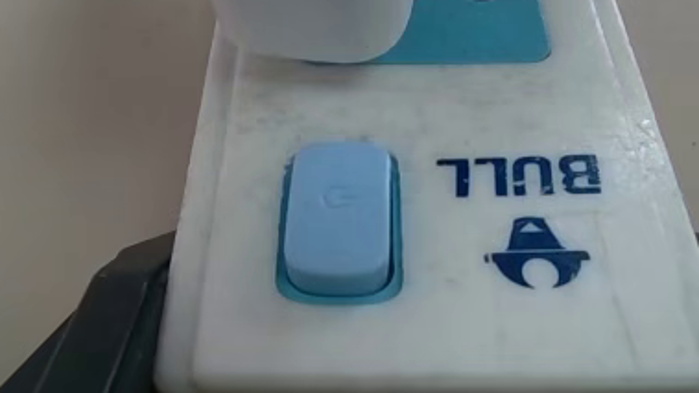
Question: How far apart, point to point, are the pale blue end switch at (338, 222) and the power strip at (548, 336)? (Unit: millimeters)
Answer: 24 mm.

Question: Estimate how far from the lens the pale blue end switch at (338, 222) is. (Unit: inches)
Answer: 3.0 in.

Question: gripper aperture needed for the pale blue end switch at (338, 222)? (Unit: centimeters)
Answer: 1.1 cm.

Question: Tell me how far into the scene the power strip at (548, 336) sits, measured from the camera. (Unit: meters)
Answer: 0.071 m.

